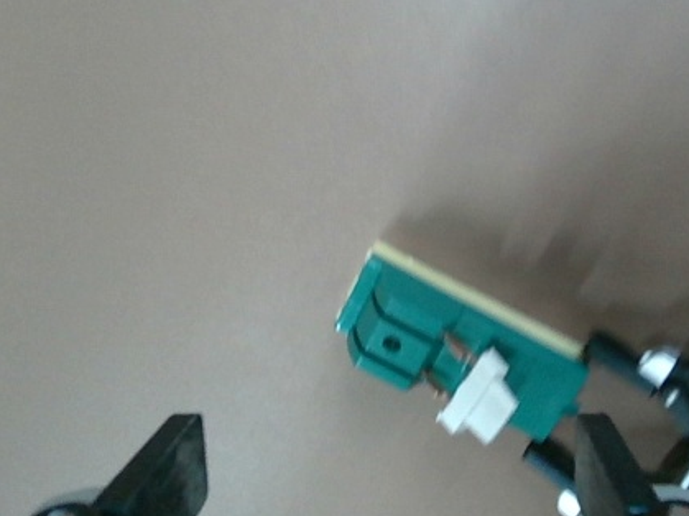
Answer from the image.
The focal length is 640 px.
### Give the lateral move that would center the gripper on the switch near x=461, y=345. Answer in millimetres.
From here, 29mm to the right.

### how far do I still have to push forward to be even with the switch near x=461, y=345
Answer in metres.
Roughly 0.124m ahead of the tips.

